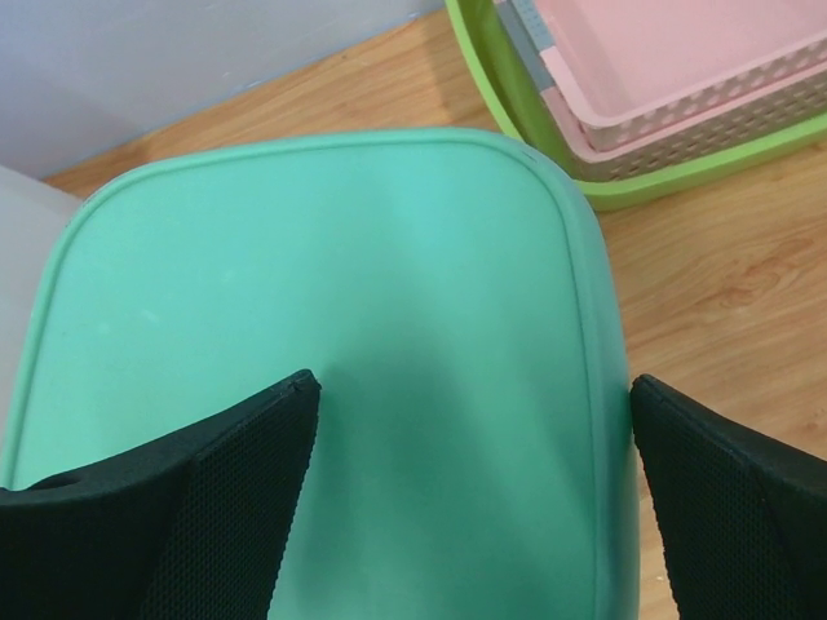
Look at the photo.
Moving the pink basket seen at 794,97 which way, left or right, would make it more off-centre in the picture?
right

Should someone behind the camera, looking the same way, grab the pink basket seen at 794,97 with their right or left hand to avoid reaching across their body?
right

